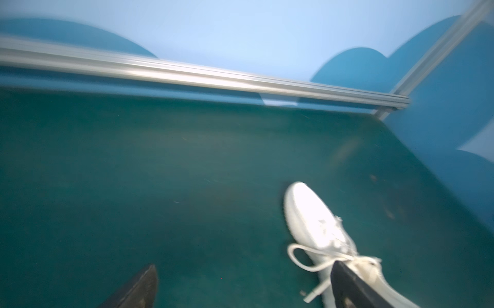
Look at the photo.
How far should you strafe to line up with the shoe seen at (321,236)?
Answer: Right by 0.125 meters.
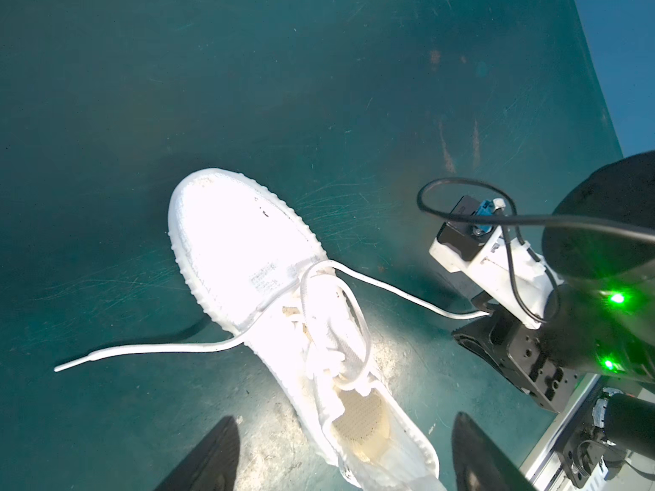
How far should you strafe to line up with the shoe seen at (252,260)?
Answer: Left by 0.061 meters.
